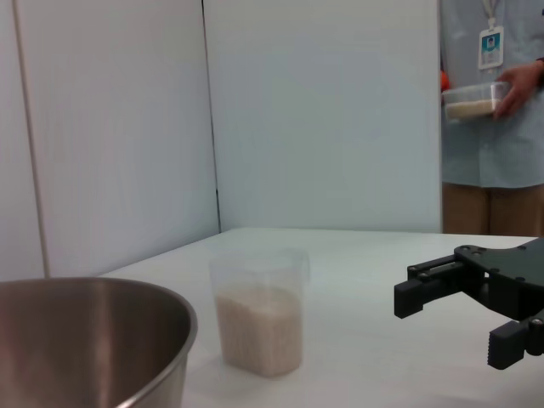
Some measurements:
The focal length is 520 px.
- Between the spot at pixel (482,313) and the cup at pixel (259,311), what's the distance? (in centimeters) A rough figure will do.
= 21
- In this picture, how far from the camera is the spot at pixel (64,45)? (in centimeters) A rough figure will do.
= 62
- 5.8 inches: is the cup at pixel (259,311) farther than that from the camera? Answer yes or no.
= yes
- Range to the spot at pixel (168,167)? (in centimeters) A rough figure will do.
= 80
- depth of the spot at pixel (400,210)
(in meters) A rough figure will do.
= 0.79
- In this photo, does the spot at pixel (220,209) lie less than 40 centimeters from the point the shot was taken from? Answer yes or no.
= no
